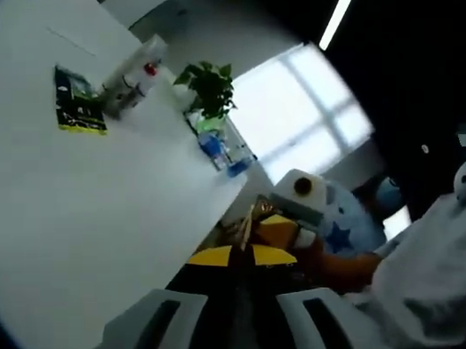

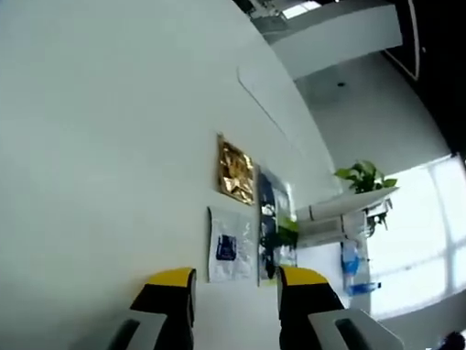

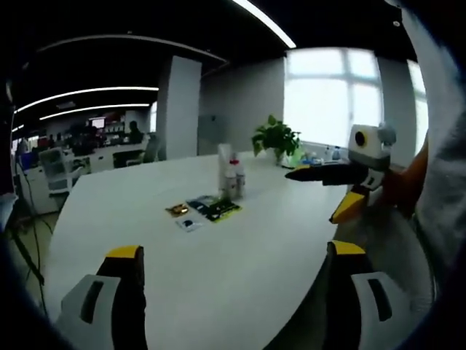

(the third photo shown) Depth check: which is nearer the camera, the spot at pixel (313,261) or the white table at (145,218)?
the spot at pixel (313,261)

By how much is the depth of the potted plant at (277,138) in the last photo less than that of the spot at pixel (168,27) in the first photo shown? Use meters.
1.2 m

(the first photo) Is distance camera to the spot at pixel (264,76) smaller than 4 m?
yes

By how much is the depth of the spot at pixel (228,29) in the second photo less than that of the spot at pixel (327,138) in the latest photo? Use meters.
1.7 m

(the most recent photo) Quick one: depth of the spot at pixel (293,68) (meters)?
2.1 m

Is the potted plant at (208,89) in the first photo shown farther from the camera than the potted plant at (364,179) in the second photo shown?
yes

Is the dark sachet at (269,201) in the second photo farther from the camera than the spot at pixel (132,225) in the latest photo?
no

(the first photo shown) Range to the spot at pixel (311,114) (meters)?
2.3 m

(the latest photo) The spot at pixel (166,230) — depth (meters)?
0.3 m

